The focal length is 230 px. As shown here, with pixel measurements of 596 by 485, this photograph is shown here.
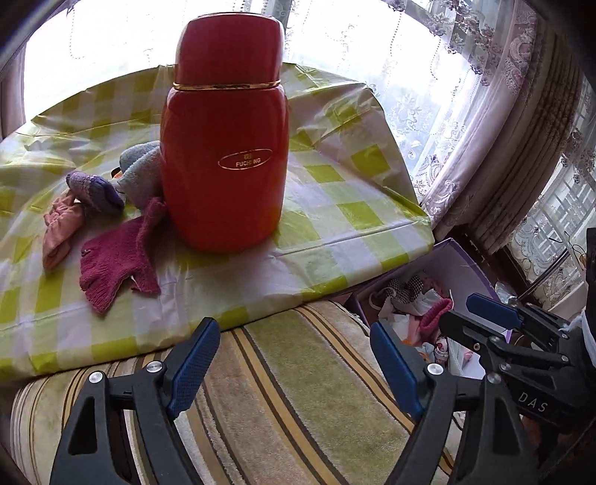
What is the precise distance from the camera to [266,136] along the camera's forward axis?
0.534ft

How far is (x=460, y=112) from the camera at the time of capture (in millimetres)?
733

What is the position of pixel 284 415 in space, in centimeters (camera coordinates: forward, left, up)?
(11.7, 0.5, -9.7)

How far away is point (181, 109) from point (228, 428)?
218 millimetres

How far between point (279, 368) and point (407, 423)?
0.099 meters

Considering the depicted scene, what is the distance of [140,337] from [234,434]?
12.7 cm

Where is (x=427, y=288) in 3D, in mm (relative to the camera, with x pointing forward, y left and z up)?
(412, -274, -64)

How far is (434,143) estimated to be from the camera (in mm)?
920

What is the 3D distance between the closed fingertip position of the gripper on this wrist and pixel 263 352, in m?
0.054

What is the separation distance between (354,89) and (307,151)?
0.172 meters

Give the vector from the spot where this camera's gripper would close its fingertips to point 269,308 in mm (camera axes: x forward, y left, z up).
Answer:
(85, 23, -14)

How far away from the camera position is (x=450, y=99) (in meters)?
0.662

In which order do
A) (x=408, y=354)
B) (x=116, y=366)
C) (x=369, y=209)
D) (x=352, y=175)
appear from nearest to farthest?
1. (x=408, y=354)
2. (x=116, y=366)
3. (x=369, y=209)
4. (x=352, y=175)

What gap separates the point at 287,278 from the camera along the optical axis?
23.7 centimetres

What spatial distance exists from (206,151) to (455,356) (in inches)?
17.46

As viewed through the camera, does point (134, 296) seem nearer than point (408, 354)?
No

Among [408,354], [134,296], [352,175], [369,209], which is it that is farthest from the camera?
[352,175]

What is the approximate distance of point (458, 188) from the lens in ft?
2.948

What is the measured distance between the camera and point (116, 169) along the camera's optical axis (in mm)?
274

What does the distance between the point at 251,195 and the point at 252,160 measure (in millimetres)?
34

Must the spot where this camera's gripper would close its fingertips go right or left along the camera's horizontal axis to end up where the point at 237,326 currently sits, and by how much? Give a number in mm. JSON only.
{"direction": "left", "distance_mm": 52}

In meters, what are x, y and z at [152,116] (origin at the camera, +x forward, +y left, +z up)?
(0.408, 0.346, 0.345)

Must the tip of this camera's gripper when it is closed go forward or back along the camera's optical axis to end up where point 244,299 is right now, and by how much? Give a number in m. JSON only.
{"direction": "forward", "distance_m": 0.083}

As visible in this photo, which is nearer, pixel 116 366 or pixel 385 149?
pixel 116 366

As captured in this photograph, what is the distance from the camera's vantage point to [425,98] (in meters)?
0.653

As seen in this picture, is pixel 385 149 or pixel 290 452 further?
pixel 385 149

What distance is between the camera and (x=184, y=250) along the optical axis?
234 millimetres
